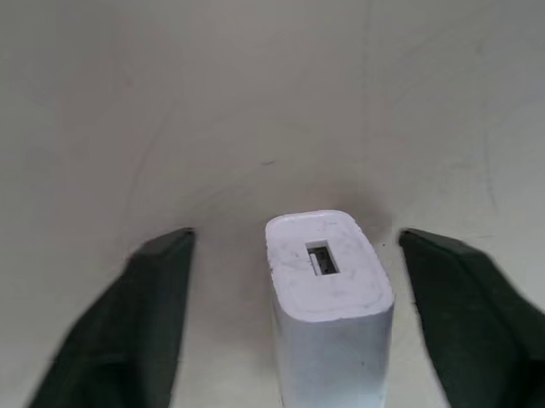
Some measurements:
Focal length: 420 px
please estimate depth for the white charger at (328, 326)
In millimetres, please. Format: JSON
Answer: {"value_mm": 80}
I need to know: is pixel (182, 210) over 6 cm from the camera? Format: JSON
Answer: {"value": true}
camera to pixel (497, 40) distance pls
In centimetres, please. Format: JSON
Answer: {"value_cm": 9.2}
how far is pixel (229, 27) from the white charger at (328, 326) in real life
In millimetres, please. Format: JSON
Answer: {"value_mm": 62}
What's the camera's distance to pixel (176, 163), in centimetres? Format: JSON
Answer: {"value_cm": 9.3}
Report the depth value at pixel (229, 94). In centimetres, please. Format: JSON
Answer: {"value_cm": 8.8}
